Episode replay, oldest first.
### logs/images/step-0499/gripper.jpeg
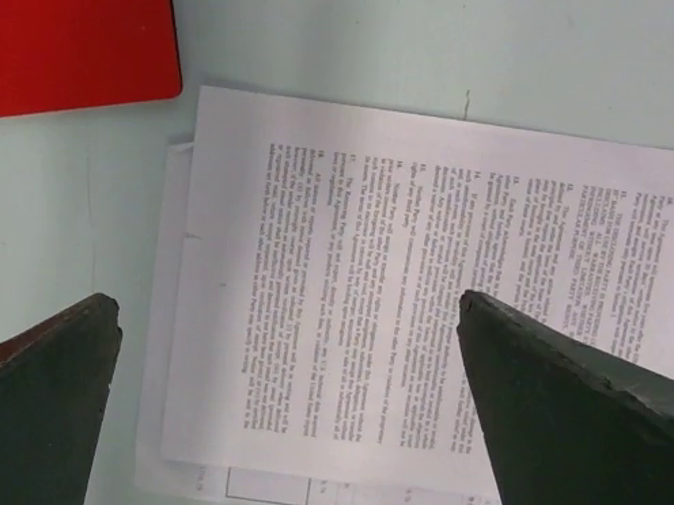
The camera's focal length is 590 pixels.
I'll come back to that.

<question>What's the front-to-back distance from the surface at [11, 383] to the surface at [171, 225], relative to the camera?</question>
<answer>0.225 m</answer>
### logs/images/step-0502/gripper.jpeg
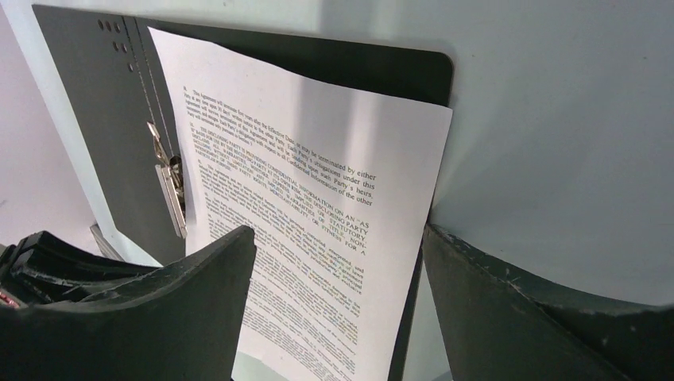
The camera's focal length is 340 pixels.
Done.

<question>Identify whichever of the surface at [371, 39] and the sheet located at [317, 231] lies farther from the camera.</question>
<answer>the sheet located at [317, 231]</answer>
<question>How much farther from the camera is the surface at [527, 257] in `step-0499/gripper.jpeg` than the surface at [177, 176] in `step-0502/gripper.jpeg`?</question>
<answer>0.048 m</answer>
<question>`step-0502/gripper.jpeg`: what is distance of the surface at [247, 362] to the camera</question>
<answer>0.387 m</answer>
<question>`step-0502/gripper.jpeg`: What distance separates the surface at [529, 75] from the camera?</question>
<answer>0.101 m</answer>
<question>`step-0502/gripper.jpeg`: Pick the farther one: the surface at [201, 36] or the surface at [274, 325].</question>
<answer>the surface at [274, 325]</answer>
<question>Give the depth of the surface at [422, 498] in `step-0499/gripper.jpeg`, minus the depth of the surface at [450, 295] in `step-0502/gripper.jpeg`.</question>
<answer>0.235 m</answer>
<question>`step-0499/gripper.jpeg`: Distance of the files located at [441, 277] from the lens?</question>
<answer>0.330 m</answer>
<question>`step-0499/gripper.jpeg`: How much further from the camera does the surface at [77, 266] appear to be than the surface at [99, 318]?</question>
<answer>0.182 m</answer>
